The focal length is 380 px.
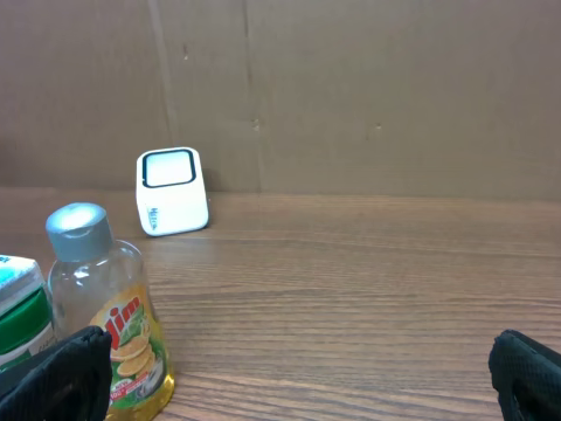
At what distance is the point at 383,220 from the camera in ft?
1.769

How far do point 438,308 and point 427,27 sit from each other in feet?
1.230

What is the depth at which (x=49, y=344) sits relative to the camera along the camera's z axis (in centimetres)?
29.9

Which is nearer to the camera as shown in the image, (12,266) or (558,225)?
(12,266)

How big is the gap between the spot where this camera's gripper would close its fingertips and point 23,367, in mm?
59

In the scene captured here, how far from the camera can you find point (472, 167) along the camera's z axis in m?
0.567

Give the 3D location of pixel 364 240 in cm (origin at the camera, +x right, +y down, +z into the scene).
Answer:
(11.1, 3.9, 49.2)

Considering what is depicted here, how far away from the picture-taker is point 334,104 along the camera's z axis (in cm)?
57.2

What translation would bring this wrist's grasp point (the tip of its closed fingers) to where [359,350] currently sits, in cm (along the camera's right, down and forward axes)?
(6.2, 8.8, 23.3)

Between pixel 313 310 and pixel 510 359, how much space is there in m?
0.303

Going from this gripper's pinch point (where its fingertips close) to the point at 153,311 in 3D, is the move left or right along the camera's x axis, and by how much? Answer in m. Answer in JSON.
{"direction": "left", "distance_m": 0.097}

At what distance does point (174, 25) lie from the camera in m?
0.572

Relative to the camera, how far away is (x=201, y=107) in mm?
619

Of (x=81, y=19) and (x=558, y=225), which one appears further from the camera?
(x=81, y=19)

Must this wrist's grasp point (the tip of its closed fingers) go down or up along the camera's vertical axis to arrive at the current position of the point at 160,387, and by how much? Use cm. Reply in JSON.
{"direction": "down", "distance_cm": 9.6}

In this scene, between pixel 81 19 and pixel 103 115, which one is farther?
pixel 103 115

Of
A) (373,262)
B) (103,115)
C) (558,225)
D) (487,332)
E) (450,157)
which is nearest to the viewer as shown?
(487,332)

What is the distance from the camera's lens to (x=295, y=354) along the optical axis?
330 mm

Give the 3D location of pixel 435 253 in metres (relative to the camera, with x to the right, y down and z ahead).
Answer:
(0.192, 0.053, 0.455)

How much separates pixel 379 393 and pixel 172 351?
18.2 centimetres

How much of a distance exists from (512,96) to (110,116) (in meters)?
0.634

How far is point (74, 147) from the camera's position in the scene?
70.5cm

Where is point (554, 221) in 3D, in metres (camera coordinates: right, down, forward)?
(0.388, 0.016, 0.503)

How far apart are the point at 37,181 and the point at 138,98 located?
0.288 metres

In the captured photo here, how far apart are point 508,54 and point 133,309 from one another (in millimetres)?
548

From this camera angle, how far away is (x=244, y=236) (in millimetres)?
523

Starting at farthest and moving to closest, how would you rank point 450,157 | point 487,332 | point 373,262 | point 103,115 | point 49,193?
point 49,193 > point 103,115 > point 450,157 > point 373,262 > point 487,332
